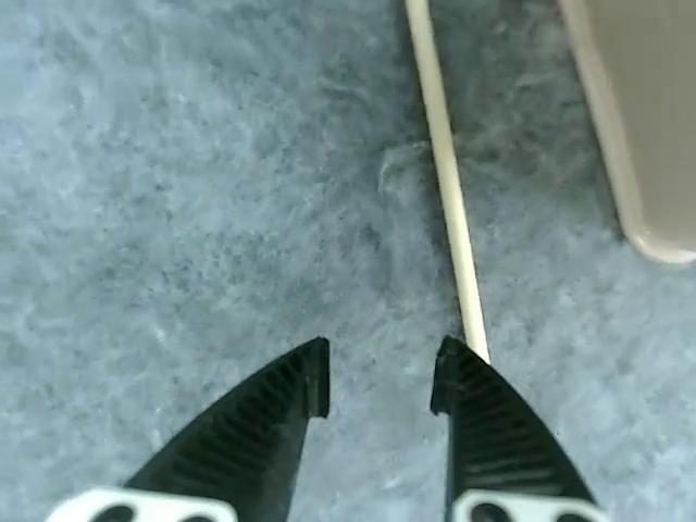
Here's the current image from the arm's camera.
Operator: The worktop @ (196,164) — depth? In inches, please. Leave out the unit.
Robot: 5.5
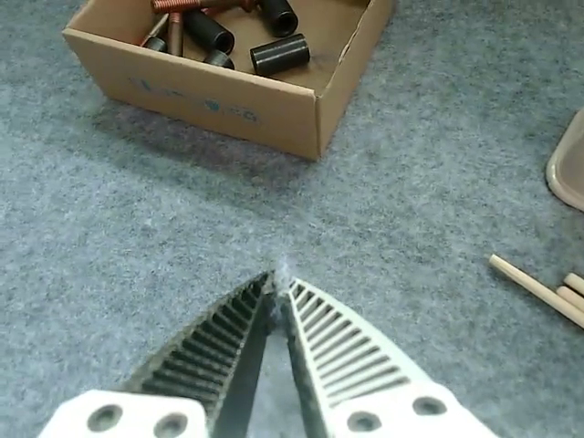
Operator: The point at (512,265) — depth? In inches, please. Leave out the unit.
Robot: 7.9
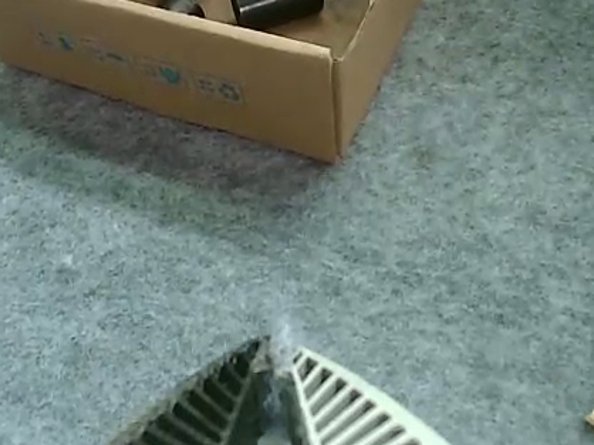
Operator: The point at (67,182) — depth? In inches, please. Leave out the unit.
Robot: 9.3
